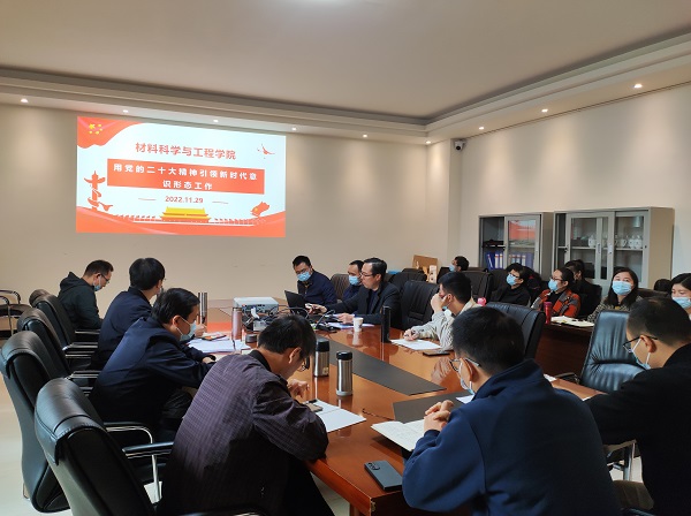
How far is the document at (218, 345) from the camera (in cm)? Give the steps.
Edges: (189, 346), (245, 344)
Actual span ≈ 35.2 cm
Span in pixels = √((245 - 189)² + (346 - 344)²) = 56 px
Focal length ≈ 500 px
Distance from the camera = focal length × actual span / span in pixels = 500 × 35.2 / 56 = 314.3 cm
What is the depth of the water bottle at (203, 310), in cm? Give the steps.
Edges: (202, 291), (203, 324)
Actual span ≈ 27.7 cm
Span in pixels = √((203 - 202)² + (324 - 291)²) = 33 px
Distance from the camera = focal length × actual span / span in pixels = 500 × 27.7 / 33 = 419.7 cm
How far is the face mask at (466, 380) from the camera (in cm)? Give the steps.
Edges: (463, 358), (470, 394)
Actual span ≈ 11.0 cm
Span in pixels = √((470 - 463)² + (394 - 358)²) = 37 px
Distance from the camera = focal length × actual span / span in pixels = 500 × 11.0 / 37 = 148.6 cm
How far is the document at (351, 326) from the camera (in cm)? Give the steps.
Edges: (327, 323), (374, 325)
Actual span ≈ 37.7 cm
Span in pixels = √((374 - 327)² + (325 - 323)²) = 47 px
Distance from the camera = focal length × actual span / span in pixels = 500 × 37.7 / 47 = 401.1 cm
